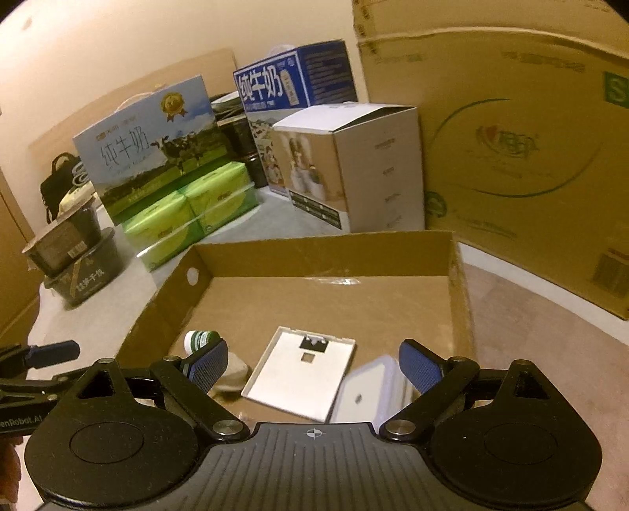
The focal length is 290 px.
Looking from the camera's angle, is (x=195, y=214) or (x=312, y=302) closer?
(x=312, y=302)

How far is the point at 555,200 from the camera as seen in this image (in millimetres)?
218

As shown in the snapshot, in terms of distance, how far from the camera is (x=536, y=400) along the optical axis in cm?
5.6

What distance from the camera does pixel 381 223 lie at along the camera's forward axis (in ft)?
1.107

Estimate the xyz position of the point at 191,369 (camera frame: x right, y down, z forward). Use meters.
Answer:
(-0.043, 0.034, 0.093)

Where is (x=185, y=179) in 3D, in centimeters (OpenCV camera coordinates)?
(-25.1, -18.2, 51.9)

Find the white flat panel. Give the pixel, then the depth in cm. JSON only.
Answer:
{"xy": [301, 372], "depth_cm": 27.3}

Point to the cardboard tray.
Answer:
(458, 283)

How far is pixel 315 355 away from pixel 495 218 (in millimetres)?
259

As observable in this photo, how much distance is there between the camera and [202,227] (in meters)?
0.521

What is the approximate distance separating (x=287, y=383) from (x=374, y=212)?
205 mm

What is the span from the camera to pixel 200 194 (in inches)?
19.49

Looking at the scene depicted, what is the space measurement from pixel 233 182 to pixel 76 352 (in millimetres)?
413

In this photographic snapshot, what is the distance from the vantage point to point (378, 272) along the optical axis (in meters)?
0.343

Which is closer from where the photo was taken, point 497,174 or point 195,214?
point 497,174

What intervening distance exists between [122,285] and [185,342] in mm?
303

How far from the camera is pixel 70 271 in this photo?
437 mm

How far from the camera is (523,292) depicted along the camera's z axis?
27.5 cm

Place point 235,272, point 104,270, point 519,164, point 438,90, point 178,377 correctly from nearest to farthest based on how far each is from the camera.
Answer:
point 178,377
point 519,164
point 438,90
point 235,272
point 104,270
